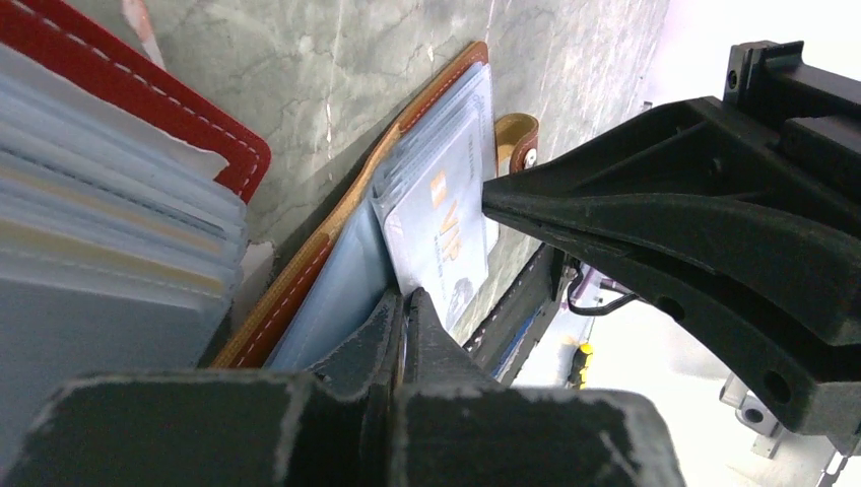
the red card holder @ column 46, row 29 L/R of the gripper:
left
